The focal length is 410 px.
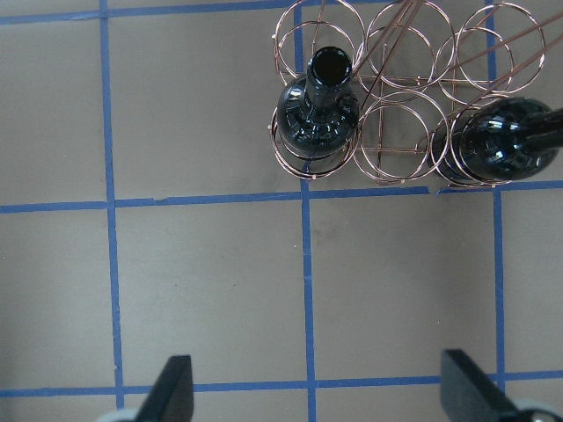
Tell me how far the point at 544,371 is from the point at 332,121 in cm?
43.7

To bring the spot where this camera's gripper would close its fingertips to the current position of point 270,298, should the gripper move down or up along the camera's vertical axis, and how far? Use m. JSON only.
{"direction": "down", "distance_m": 0.054}

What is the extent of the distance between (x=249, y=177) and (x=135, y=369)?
0.285 meters

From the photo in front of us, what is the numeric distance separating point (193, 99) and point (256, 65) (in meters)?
0.089

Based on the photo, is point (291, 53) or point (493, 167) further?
point (291, 53)

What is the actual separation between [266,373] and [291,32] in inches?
16.84

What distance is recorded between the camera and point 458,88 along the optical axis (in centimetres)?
50.2

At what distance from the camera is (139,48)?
507 mm

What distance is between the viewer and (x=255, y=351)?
514 mm

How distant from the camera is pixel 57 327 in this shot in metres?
0.518

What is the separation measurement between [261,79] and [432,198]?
0.847ft

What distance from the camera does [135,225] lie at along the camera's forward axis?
20.19 inches

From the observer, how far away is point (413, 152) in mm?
499

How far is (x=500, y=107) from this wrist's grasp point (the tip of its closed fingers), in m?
0.292

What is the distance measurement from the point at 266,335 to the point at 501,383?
0.302 meters

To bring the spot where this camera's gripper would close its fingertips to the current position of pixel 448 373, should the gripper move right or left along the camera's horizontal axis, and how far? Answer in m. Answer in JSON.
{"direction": "right", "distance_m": 0.044}

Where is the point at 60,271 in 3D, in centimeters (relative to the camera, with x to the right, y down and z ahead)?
(-28.8, 8.0, 51.6)

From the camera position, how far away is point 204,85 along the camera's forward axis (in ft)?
1.662

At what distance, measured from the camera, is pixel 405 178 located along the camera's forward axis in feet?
1.466

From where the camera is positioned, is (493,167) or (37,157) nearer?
(493,167)

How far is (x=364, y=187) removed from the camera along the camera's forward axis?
0.506 metres

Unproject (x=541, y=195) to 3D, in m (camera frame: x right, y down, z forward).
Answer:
(0.315, -0.016, 0.502)

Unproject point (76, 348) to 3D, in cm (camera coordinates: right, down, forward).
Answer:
(-26.9, 18.0, 51.8)

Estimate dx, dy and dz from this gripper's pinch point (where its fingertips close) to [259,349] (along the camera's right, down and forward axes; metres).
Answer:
(-0.045, 0.119, 0.354)
